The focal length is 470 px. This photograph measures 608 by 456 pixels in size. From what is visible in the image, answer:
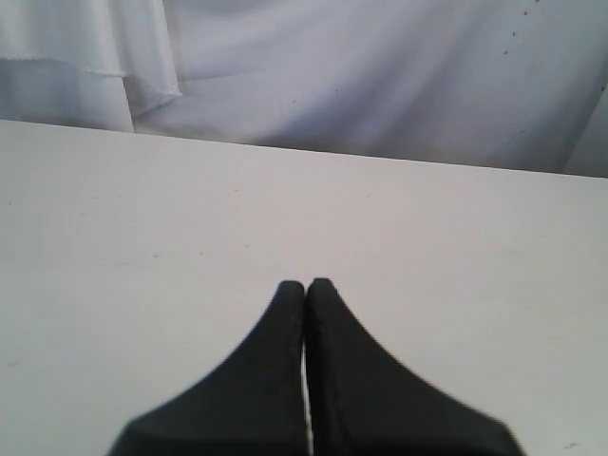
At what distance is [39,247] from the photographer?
1.490 ft

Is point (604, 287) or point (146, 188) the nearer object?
point (604, 287)

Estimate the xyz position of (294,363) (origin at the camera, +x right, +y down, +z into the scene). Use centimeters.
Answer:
(-0.1, 2.6, 7.7)

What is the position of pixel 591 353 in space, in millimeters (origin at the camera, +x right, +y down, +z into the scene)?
(236, 120, 385)

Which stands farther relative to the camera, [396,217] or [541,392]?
[396,217]

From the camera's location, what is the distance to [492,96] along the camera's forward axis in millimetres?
828

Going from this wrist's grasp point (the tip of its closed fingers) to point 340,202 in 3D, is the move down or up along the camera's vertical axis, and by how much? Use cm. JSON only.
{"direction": "up", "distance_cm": 3.7}

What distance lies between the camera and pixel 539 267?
0.484 metres

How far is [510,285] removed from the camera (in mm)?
454

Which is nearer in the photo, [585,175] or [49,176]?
[49,176]

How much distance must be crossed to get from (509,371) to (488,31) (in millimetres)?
601

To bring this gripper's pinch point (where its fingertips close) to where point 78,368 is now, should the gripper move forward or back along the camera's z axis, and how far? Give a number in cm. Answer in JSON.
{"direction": "forward", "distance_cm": 21.8}

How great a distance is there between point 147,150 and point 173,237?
0.753 ft

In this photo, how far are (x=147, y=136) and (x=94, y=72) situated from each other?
0.503ft

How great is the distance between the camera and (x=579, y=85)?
2.667 ft

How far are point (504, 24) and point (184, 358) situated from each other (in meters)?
0.718

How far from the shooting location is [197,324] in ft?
1.250

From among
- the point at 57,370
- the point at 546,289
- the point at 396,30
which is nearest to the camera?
the point at 57,370

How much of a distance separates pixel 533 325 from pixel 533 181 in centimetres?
31.9

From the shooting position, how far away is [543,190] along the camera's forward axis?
64.4 centimetres

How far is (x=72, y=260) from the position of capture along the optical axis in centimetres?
44.0

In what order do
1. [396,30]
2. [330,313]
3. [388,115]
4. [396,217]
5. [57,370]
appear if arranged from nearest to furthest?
[330,313], [57,370], [396,217], [396,30], [388,115]

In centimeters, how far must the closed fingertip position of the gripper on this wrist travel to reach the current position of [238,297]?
30.1

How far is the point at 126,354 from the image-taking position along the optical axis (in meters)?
0.351

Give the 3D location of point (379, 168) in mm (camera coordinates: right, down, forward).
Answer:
(110, -55, 667)

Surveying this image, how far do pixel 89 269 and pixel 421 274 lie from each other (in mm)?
312

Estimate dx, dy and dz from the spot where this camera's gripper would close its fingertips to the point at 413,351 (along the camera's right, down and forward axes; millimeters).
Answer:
(86, 83, 252)
